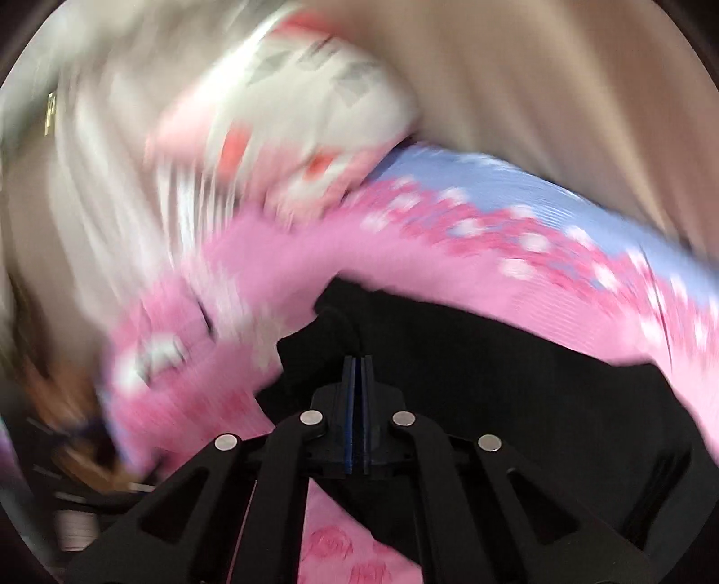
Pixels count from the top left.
Camera-to-black pants located at (494,373) range?
(A) 399 millimeters
(B) 193 millimeters
(C) 1704 millimeters
(D) 825 millimeters
(B)

Depth of the surface at (459,200) from the viewer?
(A) 683 millimeters
(B) 376 millimeters
(B)

how far away is the surface at (530,409) from the camera in this shot
(A) 71 millimeters
(B) 109 millimeters
(C) 166 millimeters
(C)

For this image, is the camera closer to the surface at (363,136) or not, when compared with the surface at (472,112)?
(A) No
(B) Yes
(A)

